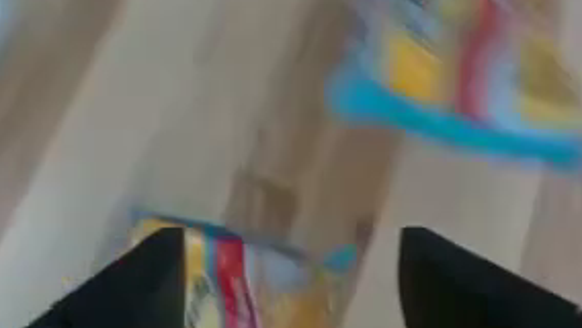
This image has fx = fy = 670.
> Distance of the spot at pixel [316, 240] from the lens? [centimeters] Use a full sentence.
As far as I can tell, the spot at pixel [316, 240] is 35.4cm from the camera.
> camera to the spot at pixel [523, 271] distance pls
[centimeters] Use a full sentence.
The camera is separated from the spot at pixel [523, 271] by 38.8cm.
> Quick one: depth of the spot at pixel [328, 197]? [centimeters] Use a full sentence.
The spot at pixel [328, 197] sits 36.1cm from the camera.
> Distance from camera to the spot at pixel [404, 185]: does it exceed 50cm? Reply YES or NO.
NO
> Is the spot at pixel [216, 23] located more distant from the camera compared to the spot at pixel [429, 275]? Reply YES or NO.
YES
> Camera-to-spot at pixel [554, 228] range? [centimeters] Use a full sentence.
From the lens, the spot at pixel [554, 228] is about 40.0cm away.
